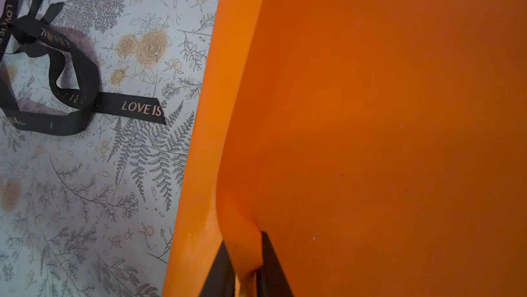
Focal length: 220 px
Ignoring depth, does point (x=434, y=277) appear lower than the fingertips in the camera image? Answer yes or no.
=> Yes
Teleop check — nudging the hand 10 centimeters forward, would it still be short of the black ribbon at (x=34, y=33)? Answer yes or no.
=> Yes
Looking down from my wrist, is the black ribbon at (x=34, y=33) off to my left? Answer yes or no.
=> Yes
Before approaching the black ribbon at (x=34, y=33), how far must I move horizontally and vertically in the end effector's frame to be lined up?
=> Left: 31.1 centimeters; up: 5.4 centimeters
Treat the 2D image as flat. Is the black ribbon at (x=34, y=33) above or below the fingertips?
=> Above
